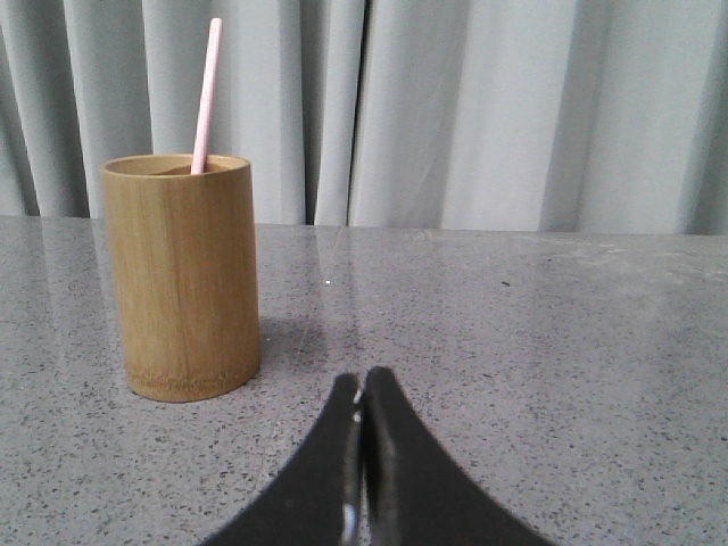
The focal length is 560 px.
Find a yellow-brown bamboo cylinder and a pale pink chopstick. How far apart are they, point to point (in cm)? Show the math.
Yellow-brown bamboo cylinder: at (184, 276), depth ≈ 29.2 cm
Pale pink chopstick: at (206, 93), depth ≈ 35.5 cm
Difference in the image plane ≈ 11.4 cm
Depth difference = 35.5 - 29.2 = 6.3 cm
Distance = √(difference in the image plane² + depth difference²) = √(11.4² + 6.3²) = 13.0 cm
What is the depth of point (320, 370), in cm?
35.4
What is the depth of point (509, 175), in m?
0.684
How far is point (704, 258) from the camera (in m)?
0.592
